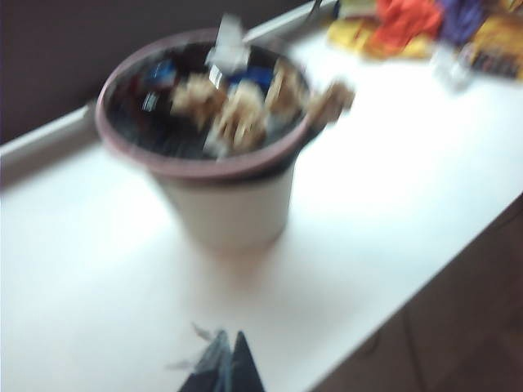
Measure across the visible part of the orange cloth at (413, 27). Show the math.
Physical size ≈ 13.6 cm
Edge pixels: (378, 27), (438, 27)
Size in the image = 438 − 378 = 60 px
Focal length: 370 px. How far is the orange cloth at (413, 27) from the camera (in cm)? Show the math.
Distance from the camera = focal length × physical size ÷ size in the image = 370 × 13.6 ÷ 60 = 83.9 cm
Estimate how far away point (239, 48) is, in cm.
49.0
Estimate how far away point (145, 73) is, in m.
0.463
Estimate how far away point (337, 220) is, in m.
0.632
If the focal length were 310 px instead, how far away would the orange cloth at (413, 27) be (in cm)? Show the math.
Distance from the camera = focal length × physical size ÷ size in the image = 310 × 13.6 ÷ 60 = 70.3 cm
